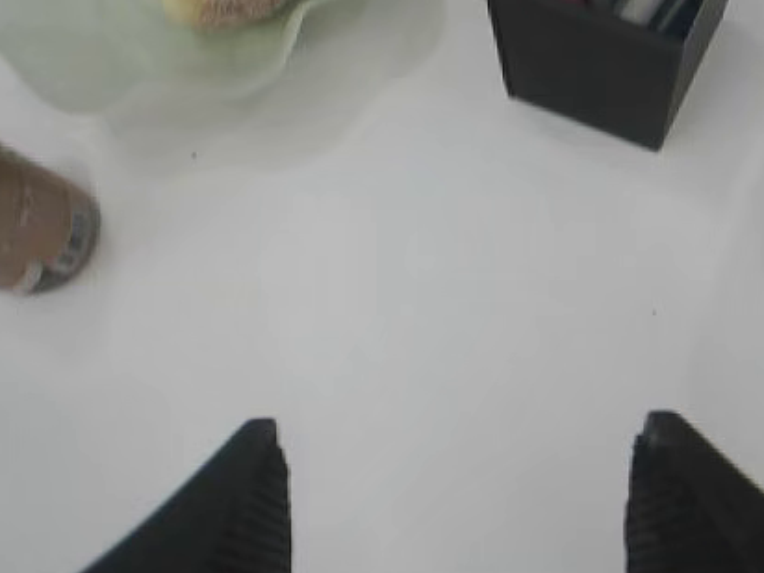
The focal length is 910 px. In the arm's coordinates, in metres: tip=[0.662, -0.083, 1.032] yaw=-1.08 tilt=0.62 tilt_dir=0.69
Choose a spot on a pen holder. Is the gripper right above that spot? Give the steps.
Pen holder: pixel (609, 73)
Where the gripper would land: (533, 424)
Error right in the image: about 0.033 m
Error up in the image: about 0.123 m
Image right, in the arm's axes = (cos(yaw), sin(yaw)) = (cos(-1.08), sin(-1.08)) = (0.471, -0.882)
Image up, in the arm's axes = (-sin(yaw), cos(yaw)) = (0.882, 0.471)
Move = error right * image right + error up * image up = 0.033 * (0.471, -0.882) + 0.123 * (0.882, 0.471) = (0.124, 0.029) m
Goal = tip + move = (0.662, -0.083) + (0.124, 0.029) = (0.786, -0.054) m
Distance to move = sqrt(0.124^2 + 0.029^2) = 0.127 m
Lined up (within 0.02 m)? 0.127 >= 0.02, so no
